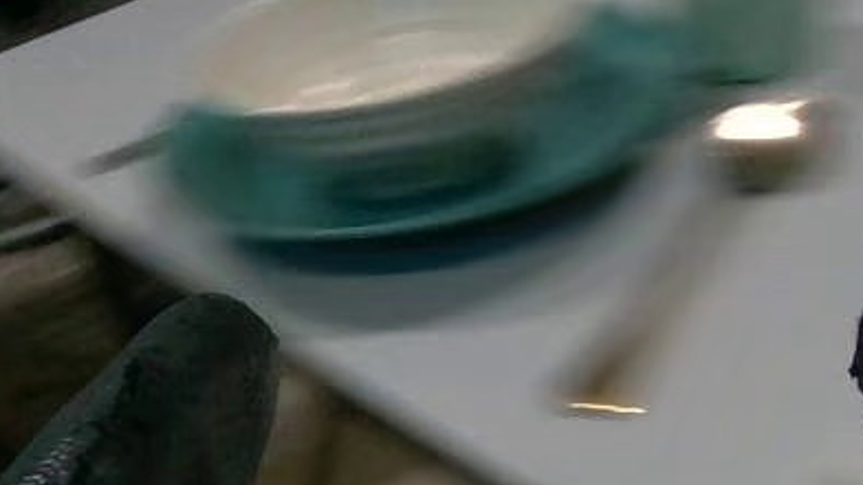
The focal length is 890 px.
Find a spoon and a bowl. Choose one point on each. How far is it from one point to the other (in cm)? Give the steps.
Spoon: pixel (760, 146), depth ≈ 32.6 cm
Bowl: pixel (384, 76), depth ≈ 37.7 cm
Difference in the image plane ≈ 14.9 cm
Depth difference = 37.7 - 32.6 = 5.1 cm
Straight-line distance = √(difference in the image plane² + depth difference²) = √(14.9² + 5.1²) = 15.7 cm
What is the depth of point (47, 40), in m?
0.684
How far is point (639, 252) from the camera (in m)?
0.311
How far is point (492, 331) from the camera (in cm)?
29.1
